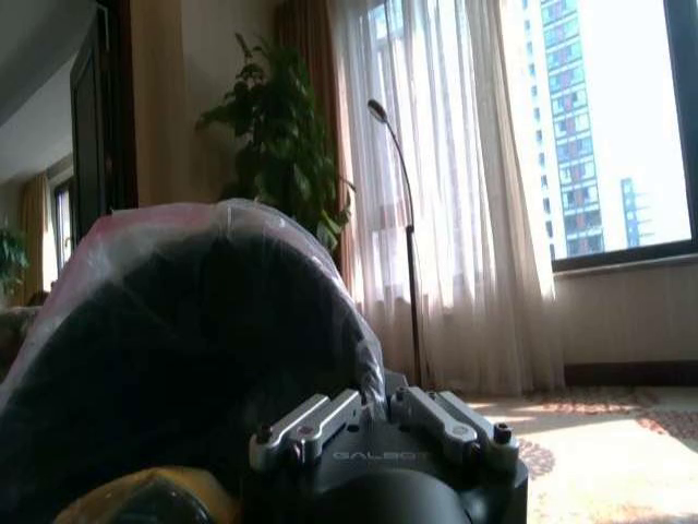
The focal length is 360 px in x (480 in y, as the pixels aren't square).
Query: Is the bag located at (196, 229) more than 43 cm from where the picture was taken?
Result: no
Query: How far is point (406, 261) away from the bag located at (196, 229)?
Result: 222.6 cm
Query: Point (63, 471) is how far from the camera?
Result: I'd say 18.4 cm.
